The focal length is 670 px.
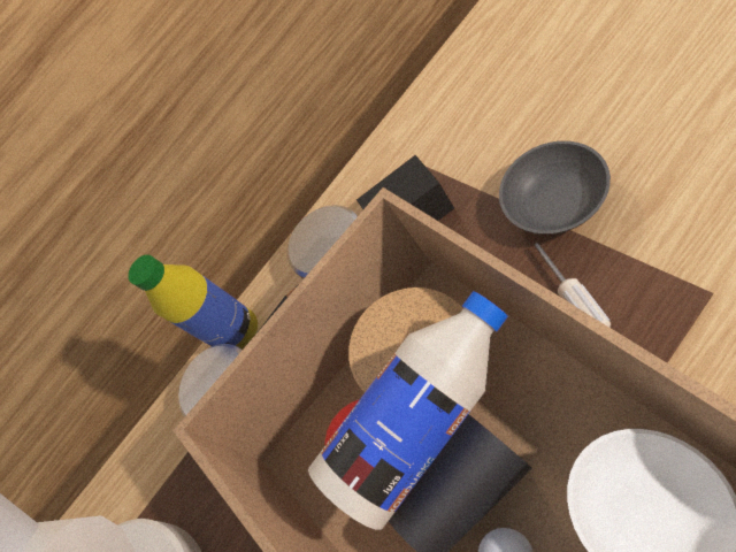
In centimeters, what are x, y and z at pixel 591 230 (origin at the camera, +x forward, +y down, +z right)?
(59.2, -4.0, 19.8)

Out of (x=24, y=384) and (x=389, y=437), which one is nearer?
(x=389, y=437)

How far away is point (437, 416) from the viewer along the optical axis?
43.9 centimetres

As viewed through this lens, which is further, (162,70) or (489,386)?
(162,70)

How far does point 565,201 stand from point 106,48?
554 mm

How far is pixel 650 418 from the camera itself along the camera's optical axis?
49.9 centimetres

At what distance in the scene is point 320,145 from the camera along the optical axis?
42.74 inches

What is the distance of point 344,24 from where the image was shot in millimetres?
1008

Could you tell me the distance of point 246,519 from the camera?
0.471m

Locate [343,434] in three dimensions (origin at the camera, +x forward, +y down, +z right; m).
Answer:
(0.455, 0.108, -0.017)

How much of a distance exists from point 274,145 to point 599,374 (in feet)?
2.151

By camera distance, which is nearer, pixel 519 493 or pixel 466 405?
pixel 466 405

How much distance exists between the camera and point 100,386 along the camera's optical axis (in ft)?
3.289

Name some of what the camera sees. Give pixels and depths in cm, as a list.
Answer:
- bowl (650, 496): 43.0 cm
- cup (458, 489): 47.4 cm
- screwdriver (575, 292): 54.9 cm
- bottle (193, 303): 62.1 cm

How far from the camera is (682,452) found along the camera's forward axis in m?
0.429

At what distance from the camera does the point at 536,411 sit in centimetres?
53.7

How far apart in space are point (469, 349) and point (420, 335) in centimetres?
3.5

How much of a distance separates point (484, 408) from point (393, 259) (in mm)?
152
